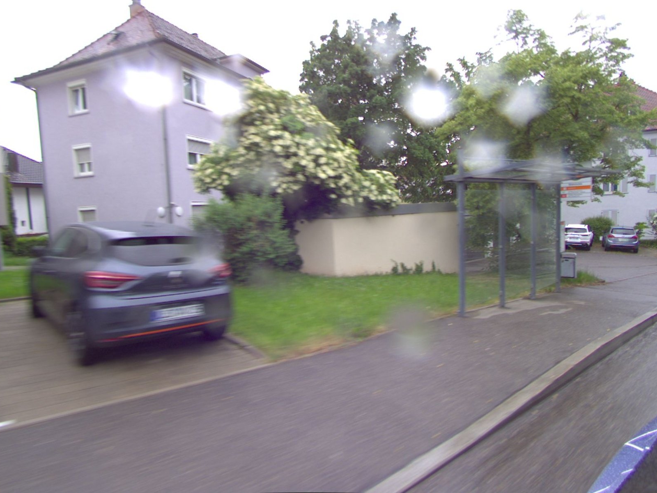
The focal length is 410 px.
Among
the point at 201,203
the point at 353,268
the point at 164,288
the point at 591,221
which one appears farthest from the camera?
the point at 591,221

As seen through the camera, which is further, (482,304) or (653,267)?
(653,267)

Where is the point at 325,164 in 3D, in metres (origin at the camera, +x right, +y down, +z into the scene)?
(-0.08, -1.79, 9.23)

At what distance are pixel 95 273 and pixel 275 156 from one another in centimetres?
574

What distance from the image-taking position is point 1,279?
25.9 feet

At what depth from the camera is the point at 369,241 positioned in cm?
1107

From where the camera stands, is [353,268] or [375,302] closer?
[375,302]

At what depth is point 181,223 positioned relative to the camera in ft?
17.1

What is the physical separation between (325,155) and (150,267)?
5892 mm

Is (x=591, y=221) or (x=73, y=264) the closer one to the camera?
(x=73, y=264)

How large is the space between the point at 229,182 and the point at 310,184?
192 centimetres

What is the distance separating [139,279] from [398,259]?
875cm

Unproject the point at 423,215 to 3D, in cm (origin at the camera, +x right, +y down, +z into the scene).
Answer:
(290, -90, 1255)

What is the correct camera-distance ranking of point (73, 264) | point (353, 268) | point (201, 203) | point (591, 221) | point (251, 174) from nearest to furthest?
point (73, 264) → point (251, 174) → point (353, 268) → point (201, 203) → point (591, 221)

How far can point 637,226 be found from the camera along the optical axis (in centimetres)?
3077

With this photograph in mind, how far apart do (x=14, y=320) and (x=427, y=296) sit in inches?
258

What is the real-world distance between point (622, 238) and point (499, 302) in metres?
24.5

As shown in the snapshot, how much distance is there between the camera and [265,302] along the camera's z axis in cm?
649

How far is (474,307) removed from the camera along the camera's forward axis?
24.7 feet

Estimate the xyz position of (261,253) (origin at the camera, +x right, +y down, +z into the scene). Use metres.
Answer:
(-1.28, 0.12, 7.77)

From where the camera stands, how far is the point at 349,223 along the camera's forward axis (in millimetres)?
10613

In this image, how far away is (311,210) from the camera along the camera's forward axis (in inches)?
420

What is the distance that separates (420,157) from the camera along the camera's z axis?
23904 millimetres
